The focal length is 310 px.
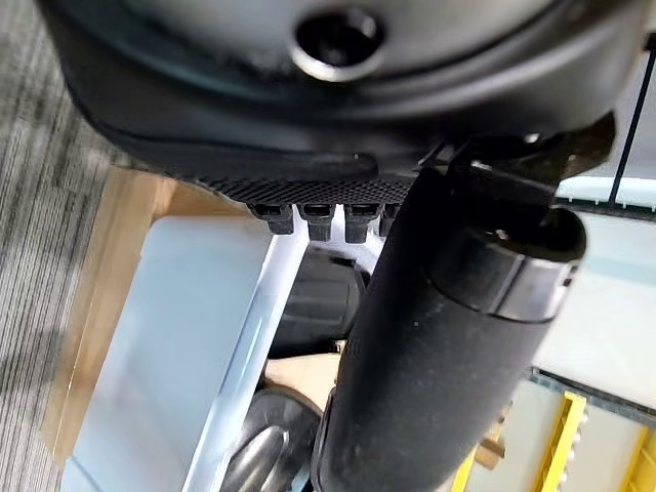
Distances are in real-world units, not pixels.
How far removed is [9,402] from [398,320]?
2.353 ft

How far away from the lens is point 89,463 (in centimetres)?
40.4

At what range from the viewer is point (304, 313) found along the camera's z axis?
43.0cm

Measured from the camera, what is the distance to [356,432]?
88mm

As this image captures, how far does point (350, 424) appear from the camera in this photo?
89mm

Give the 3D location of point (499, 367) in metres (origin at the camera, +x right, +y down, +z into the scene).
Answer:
(0.036, 0.025, 0.071)

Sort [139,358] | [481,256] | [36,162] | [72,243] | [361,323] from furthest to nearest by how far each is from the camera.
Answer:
[72,243]
[36,162]
[139,358]
[361,323]
[481,256]

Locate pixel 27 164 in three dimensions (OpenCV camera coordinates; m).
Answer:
(-0.451, -0.135, 0.438)

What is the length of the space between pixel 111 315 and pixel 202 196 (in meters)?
0.22

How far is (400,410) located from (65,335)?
66.5 cm

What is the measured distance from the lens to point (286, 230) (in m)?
0.18

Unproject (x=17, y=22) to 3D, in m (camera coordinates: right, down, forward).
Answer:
(-0.427, -0.311, 0.389)

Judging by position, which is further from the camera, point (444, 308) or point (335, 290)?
point (335, 290)

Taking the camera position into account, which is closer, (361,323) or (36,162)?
(361,323)

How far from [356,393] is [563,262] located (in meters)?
0.06

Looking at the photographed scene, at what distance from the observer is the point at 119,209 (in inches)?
19.23

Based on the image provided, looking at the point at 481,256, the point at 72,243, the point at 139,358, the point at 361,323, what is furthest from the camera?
the point at 72,243

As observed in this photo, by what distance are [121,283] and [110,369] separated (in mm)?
119

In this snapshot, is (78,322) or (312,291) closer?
(312,291)

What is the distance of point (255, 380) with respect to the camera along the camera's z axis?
0.29 metres

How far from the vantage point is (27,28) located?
39.9 centimetres

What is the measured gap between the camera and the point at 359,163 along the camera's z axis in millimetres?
64

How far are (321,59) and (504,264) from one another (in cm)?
4.9
